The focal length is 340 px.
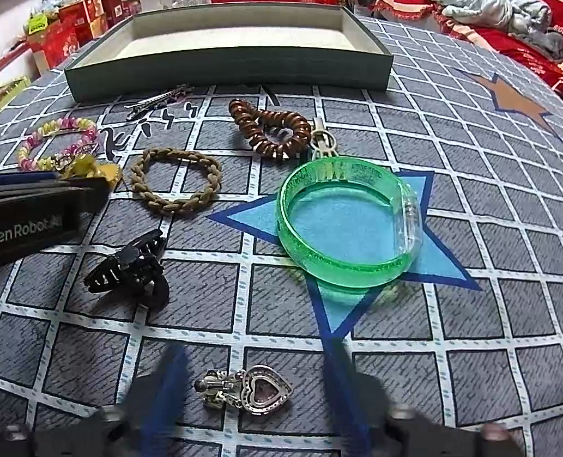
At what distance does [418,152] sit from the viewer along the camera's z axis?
0.218 meters

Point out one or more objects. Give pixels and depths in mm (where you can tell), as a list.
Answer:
- green bangle (346, 219)
- heart pendant (248, 391): 110 mm

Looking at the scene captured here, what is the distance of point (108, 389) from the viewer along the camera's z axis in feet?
0.355

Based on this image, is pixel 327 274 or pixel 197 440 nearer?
pixel 197 440

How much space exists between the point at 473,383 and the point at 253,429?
9.5 centimetres

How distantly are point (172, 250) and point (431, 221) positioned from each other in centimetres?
13.8

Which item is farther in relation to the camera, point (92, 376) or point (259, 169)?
point (259, 169)

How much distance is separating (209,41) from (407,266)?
339 mm

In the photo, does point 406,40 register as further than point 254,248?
Yes

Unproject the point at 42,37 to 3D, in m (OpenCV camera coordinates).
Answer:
(-1.476, -1.298, 1.488)

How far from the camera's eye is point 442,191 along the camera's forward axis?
0.193m

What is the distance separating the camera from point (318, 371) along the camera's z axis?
0.395ft

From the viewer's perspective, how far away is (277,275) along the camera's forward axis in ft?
0.484

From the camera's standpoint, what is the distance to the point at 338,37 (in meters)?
0.376

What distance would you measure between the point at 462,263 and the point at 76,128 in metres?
0.288

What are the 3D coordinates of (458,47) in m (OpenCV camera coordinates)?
(0.295, -0.305, 0.438)

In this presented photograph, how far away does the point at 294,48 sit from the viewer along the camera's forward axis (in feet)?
0.800

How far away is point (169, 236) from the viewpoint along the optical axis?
0.159m
